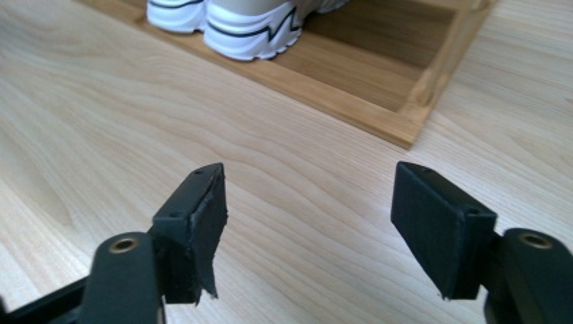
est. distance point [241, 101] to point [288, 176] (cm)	9
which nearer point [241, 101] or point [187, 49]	point [241, 101]
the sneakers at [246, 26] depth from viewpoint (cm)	25
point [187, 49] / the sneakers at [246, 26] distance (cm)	9
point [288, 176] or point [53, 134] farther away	point [53, 134]
